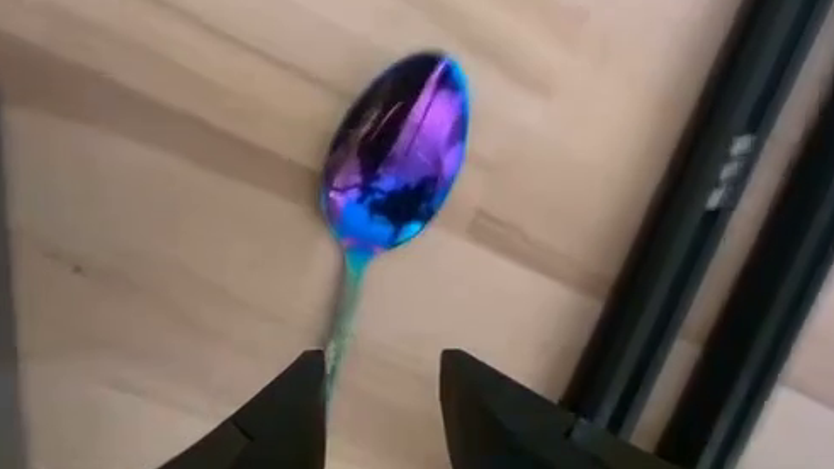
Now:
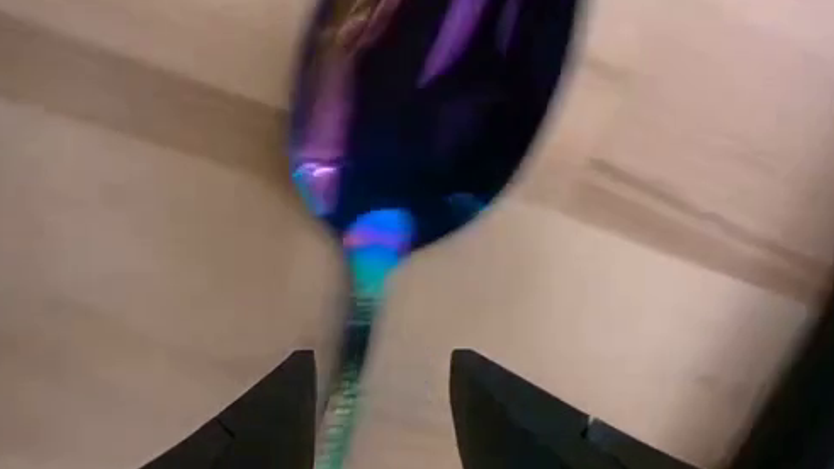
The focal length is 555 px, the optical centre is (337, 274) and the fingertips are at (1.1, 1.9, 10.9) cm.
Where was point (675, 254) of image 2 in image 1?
[524, 266]
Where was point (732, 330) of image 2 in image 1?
[559, 314]
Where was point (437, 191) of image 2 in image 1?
[400, 219]
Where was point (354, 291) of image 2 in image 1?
[346, 273]
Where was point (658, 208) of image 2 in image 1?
[514, 239]
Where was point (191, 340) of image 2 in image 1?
[249, 297]
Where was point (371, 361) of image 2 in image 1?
[354, 317]
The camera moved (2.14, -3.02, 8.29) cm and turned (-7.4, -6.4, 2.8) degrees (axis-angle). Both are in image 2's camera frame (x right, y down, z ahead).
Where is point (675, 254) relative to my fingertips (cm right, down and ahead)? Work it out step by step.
In image 1: (524, 266)
Lens distortion: small
Without the rotation = (524, 266) rotated by (7.4, 6.4, -2.8) degrees = (596, 180)
Disparity in x = 596 - 675 = -79 px
Pixels from centre = 596 - 337 = 259 px
Depth = (focal length × move right - pixels from centre × move ahead) / disparity = (555 × 2.14 - 259 × 8.29) / (-79) = (1187.7 - 2147.11) / (-79) = -959.41 / (-79) = 12.1 cm
Right of the camera = (x - centre x) × depth / focal length = (675 - 337) × 12.1 / 555 = 7.4 cm
Down from the camera = (y - centre y) × depth / focal length = (254 - 274) × 12.1 / 555 = -0.4 cm
Offset = (right, down, depth) - fingertips = (7.4, -0.4, 12.1) - (1.1, 1.9, 10.9) = (6.3, -2.3, 1.2) cm
Between the fingers? no
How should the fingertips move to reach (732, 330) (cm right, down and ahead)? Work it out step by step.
In image 1: (559, 314)
Lens distortion: small
Without the rotation = (559, 314) rotated by (7.4, 6.4, -2.8) degrees = (635, 229)
Disparity in y = 229 - 330 = -101 px
Pixels from centre = 229 - 274 = -45 px
Depth = (focal length × move down - pixels from centre × move ahead) / disparity = (555 × (-3.02) - (-45) × 8.29) / (-101) = (-1676.1 - (-373.05)) / (-101) = -1303.05 / (-101) = 12.9 cm
Right of the camera = (x - centre x) × depth / focal length = (732 - 337) × 12.9 / 555 = 9.2 cm
Down from the camera = (y - centre y) × depth / focal length = (330 - 274) × 12.9 / 555 = 1.3 cm
Offset = (right, down, depth) - fingertips = (9.2, 1.3, 12.9) - (1.1, 1.9, 10.9) = (8.1, -0.6, 2.0) cm
Between the fingers? no
